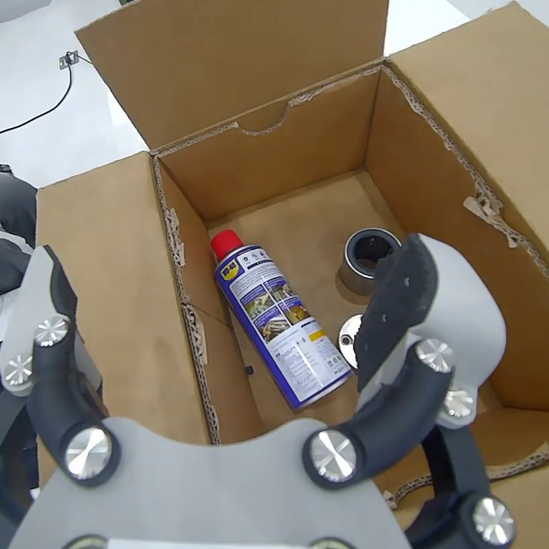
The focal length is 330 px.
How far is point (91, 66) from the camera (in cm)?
167.8
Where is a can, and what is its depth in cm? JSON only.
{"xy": [272, 328], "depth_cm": 30.3}
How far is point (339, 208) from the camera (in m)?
0.401
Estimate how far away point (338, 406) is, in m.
0.319
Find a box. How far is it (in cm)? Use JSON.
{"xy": [514, 156], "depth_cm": 21.0}
